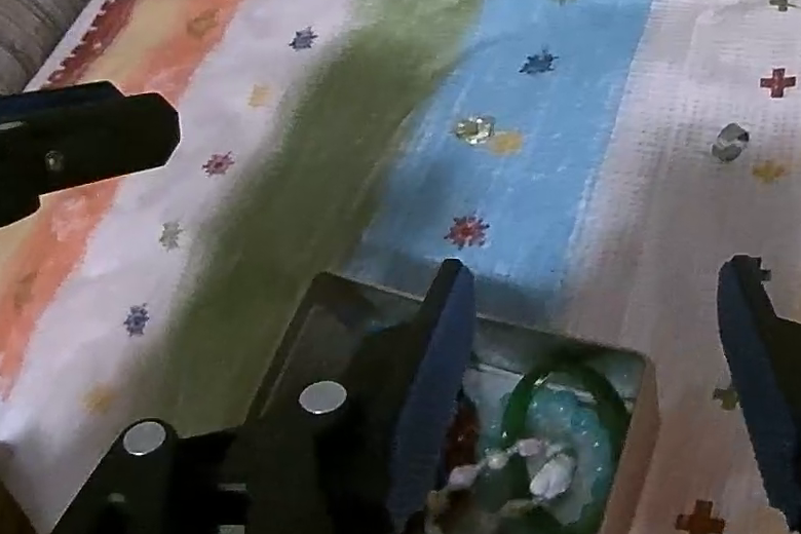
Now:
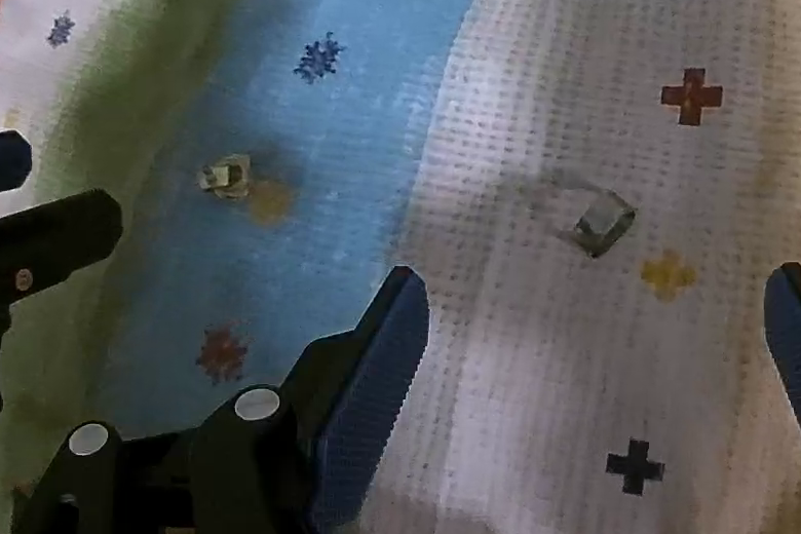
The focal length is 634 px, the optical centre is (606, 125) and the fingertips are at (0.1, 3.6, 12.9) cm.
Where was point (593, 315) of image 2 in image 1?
[725, 193]
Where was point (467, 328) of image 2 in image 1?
[649, 202]
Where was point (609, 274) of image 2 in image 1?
[734, 172]
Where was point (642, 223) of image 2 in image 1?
[752, 146]
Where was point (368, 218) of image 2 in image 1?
[583, 145]
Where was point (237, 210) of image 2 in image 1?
[480, 147]
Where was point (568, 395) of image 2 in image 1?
[711, 238]
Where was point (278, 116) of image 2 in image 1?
[511, 94]
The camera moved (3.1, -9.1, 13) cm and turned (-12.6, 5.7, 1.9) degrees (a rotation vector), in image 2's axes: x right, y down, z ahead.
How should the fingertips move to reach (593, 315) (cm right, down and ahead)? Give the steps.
Match in image 1: (725, 193)
Lens distortion: small
With the camera's turn undone = (725, 193) rotated by (12.6, -5.7, -1.9) degrees = (660, 50)
Parallax in y = 50 − 315 = -265 px
Pixels from centre = 50 − 125 = -75 px
Depth = (focal length × move down − pixels from centre × move ahead) / parallax = (634 × (-9.1) − (-75) × 13) / (-265) = (-5769.4 − (-975)) / (-265) = -4794.4 / (-265) = 18.1 cm
Right of the camera ≈ -0.4 cm
Down from the camera ≈ 5.6 cm
From the fingertips = (right, down, depth) − fingertips = (-0.4, 5.6, 18.1) − (0.1, 3.6, 12.9) = (-0.5, 2.0, 5.2) cm
Would the fingertips close on that exact spot? no
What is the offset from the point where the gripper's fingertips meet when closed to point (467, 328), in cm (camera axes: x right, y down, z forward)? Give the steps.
Match in image 1: (649, 202)
Lens distortion: small
With the camera's turn undone = (649, 202) rotated by (12.6, -5.7, -1.9) degrees = (586, 61)
Parallax in y = 61 − 328 = -267 px
Pixels from centre = 61 − 125 = -64 px
Depth = (focal length × move down − pixels from centre × move ahead) / parallax = (634 × (-9.1) − (-64) × 13) / (-267) = (-5769.4 − (-832)) / (-267) = -4937.4 / (-267) = 18.5 cm
Right of the camera ≈ -4.3 cm
Down from the camera ≈ 6.2 cm
From the fingertips = (right, down, depth) − fingertips = (-4.3, 6.2, 18.5) − (0.1, 3.6, 12.9) = (-4.4, 2.6, 5.6) cm
Would the fingertips close on that exact spot? no
